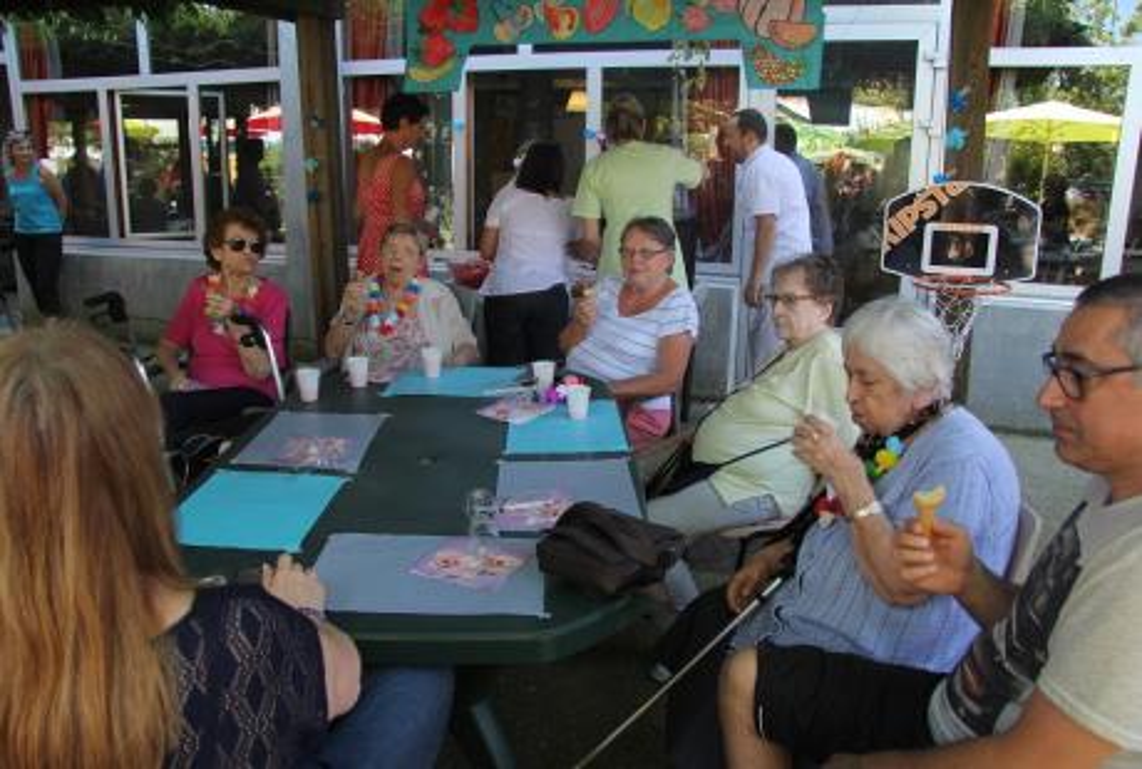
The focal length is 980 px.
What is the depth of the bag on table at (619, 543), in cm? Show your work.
Edges: (545, 531), (668, 573)
Real size ≈ 23.1 cm
Size in pixels = √((668 - 545)² + (573 - 531)²) = 130 px
Distance from the camera = focal length × real size / size in pixels = 980 × 23.1 / 130 = 174.1 cm
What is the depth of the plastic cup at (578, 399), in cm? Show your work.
Edges: (579, 383), (576, 420)
Real size ≈ 10.4 cm
Size in pixels = √((579 - 576)² + (420 - 383)²) = 37 px
Distance from the camera = focal length × real size / size in pixels = 980 × 10.4 / 37 = 275.5 cm
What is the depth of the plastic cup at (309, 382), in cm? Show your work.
Edges: (307, 364), (307, 403)
Real size ≈ 11.8 cm
Size in pixels = 403 - 364 = 39 px
Distance from the camera = focal length × real size / size in pixels = 980 × 11.8 / 39 = 296.5 cm
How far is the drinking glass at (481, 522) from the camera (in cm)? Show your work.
Edges: (478, 487), (480, 556)
Real size ≈ 14.3 cm
Size in pixels = √((480 - 478)² + (556 - 487)²) = 69 px
Distance from the camera = focal length × real size / size in pixels = 980 × 14.3 / 69 = 203.1 cm
